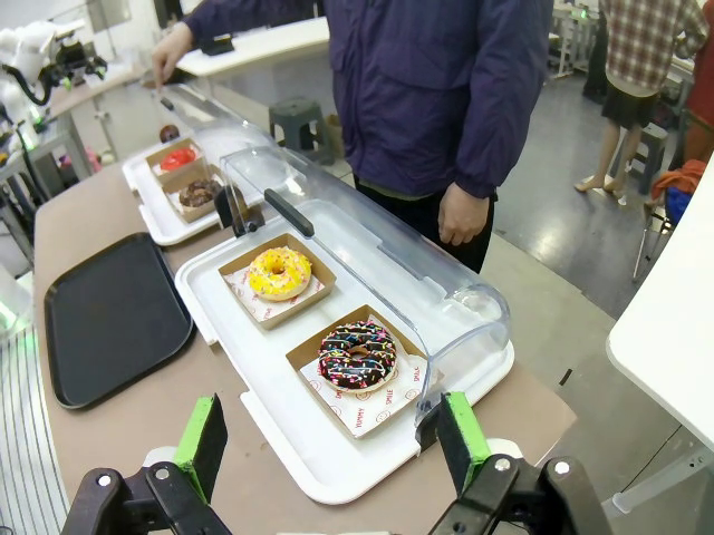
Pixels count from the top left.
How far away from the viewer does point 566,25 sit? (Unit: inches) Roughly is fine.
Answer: 125 in
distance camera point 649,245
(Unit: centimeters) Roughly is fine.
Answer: 175 cm
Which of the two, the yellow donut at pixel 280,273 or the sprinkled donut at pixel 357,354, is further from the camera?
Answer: the yellow donut
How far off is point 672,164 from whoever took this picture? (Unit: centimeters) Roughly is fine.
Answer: 149 cm
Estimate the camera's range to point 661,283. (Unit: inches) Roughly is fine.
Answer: 22 in
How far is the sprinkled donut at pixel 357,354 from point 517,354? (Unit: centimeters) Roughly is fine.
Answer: 111 cm
